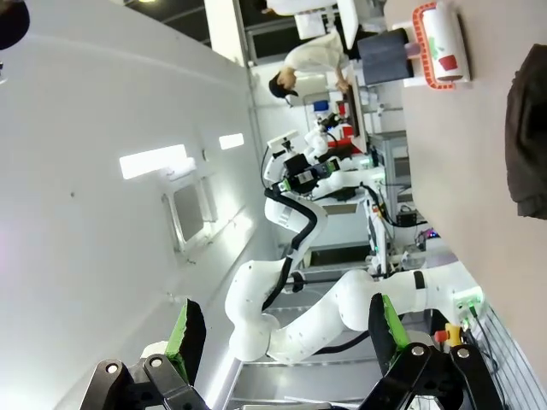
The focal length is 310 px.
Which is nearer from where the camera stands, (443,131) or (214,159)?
(443,131)

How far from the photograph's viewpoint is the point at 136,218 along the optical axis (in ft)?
7.587

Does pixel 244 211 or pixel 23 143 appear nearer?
pixel 23 143

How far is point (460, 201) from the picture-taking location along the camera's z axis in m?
0.502

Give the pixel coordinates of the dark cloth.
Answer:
(529,145)

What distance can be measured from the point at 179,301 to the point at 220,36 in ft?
17.738

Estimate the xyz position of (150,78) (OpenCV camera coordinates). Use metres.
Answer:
(-1.187, -1.284, 2.682)

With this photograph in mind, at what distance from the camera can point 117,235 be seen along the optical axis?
2.069 m

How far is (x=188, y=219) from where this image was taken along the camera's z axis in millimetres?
3138

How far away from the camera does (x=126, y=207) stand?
7.296ft

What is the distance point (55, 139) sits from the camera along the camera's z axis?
1560mm

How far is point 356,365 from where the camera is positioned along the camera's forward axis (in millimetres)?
3559

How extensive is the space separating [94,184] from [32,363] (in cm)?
124.1

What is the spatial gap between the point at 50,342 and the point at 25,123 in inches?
48.80

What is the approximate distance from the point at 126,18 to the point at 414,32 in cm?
287.9

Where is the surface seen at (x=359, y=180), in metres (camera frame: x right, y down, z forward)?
(0.649, -0.224, 2.282)

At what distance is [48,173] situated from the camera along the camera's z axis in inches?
58.74

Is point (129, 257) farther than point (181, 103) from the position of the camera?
No
